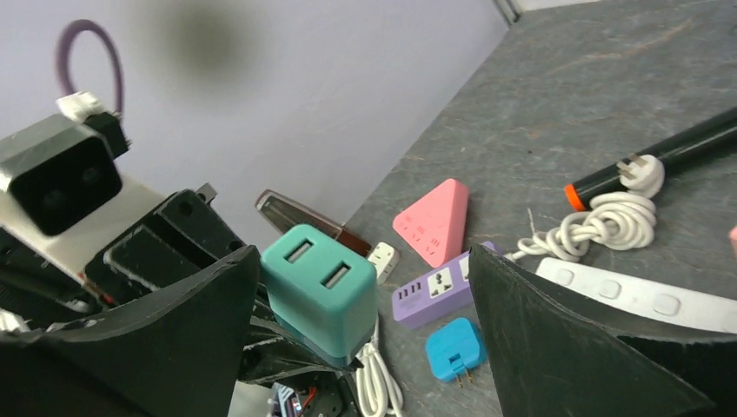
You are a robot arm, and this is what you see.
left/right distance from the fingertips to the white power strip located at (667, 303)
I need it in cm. 23.9 cm to the right, roughly.
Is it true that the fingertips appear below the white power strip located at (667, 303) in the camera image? No.
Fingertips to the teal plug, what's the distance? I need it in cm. 2.4 cm, roughly.
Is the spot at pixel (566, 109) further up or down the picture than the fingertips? The spot at pixel (566, 109) is further up in the picture.
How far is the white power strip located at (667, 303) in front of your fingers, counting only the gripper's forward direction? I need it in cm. Approximately 4.8 cm.
